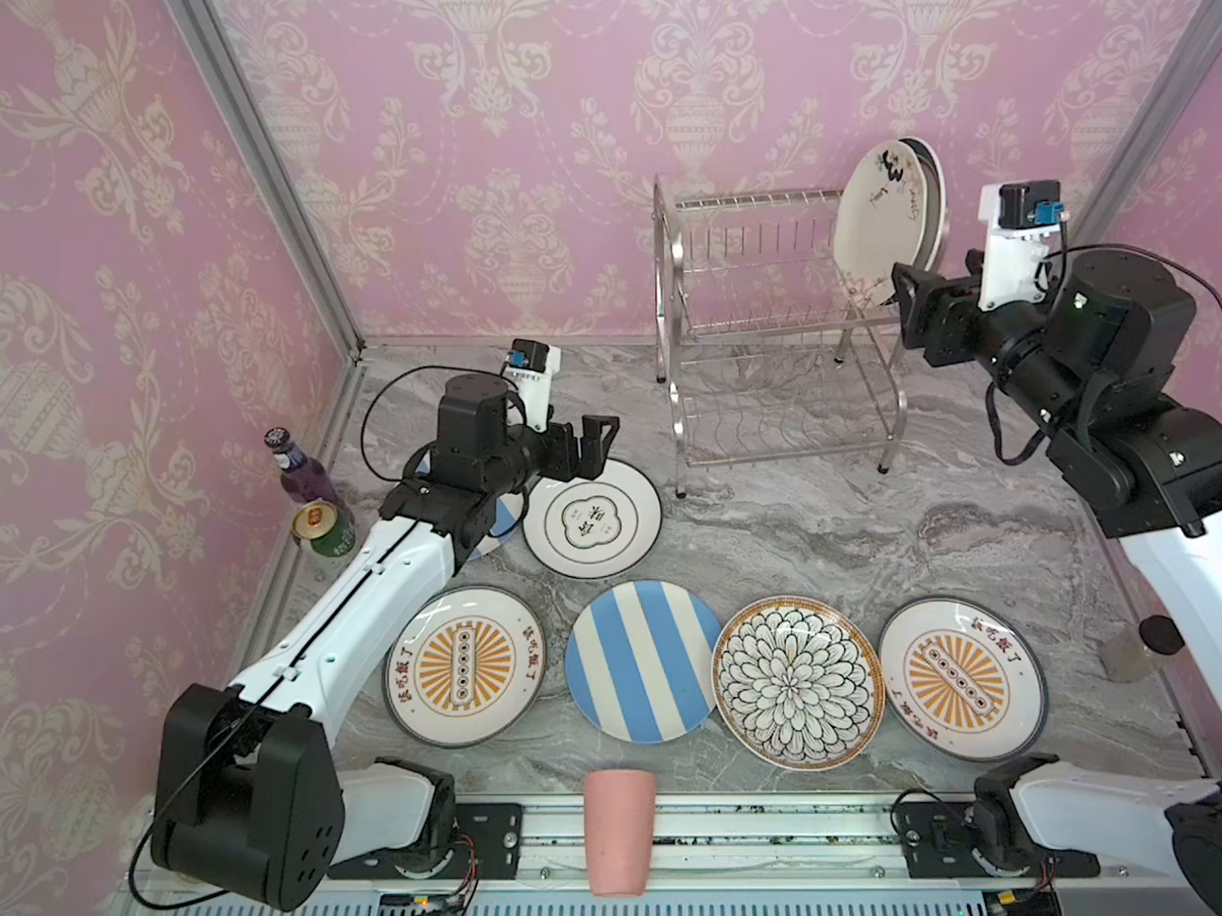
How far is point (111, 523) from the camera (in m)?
0.734
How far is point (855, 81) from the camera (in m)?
0.914
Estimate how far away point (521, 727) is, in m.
0.824
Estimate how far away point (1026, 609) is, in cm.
92.7
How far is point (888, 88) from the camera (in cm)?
92.3
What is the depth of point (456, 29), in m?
0.871
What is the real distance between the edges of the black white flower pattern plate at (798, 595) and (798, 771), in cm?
20.2
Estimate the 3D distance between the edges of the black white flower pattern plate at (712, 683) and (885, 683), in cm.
20.5
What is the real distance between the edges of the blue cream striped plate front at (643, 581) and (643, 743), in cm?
19.7
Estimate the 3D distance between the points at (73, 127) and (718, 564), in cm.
86.3
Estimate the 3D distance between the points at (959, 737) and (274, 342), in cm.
106.1
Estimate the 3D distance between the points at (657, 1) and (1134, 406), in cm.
69.4
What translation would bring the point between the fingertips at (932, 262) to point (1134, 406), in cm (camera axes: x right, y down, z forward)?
6.6, 12.9, -16.6
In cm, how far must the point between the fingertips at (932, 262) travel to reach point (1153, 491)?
28.4
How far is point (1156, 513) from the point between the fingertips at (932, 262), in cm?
29.1
